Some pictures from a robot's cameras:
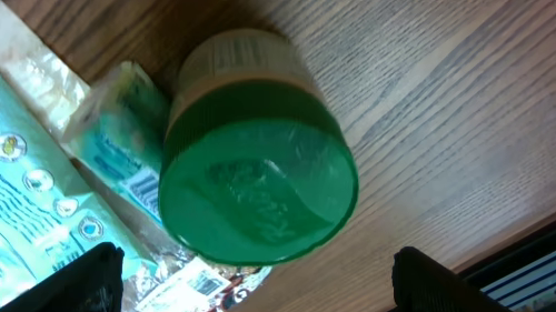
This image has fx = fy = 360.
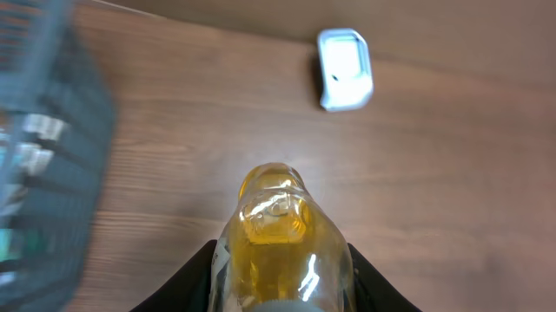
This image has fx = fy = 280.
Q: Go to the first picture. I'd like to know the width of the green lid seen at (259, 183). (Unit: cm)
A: 6.0 centimetres
